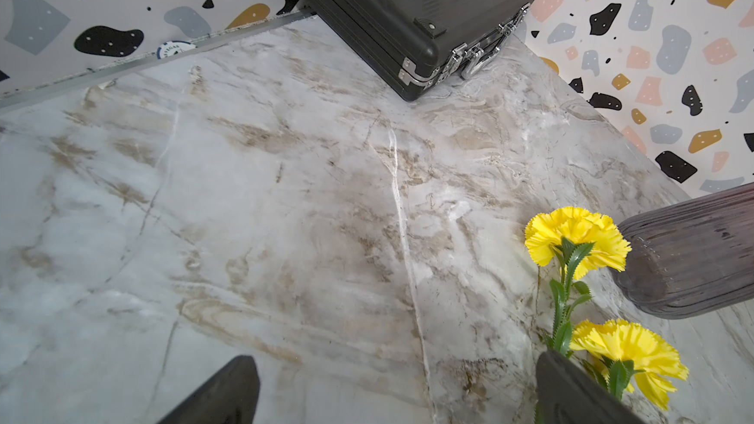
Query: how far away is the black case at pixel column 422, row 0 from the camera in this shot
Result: Estimated at 287 mm.
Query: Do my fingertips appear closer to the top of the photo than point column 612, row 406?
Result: Yes.
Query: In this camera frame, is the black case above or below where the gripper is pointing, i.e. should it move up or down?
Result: Up.
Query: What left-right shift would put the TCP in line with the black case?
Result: 26 mm to the right, more or less.
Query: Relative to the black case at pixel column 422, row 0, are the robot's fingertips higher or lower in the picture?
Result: The robot's fingertips are lower in the picture.
